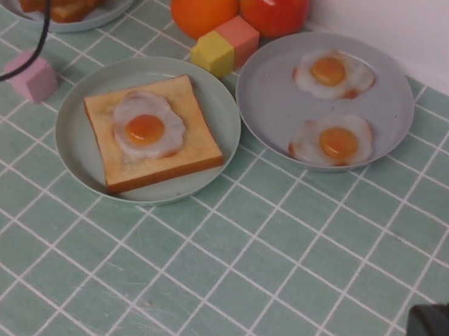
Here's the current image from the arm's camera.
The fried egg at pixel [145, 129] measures 7.0 centimetres across.
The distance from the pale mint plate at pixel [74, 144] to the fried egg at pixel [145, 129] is 8.1 centimetres.
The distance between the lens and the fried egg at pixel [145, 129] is 55.3 centimetres.
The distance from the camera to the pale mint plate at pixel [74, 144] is 57.4 centimetres.
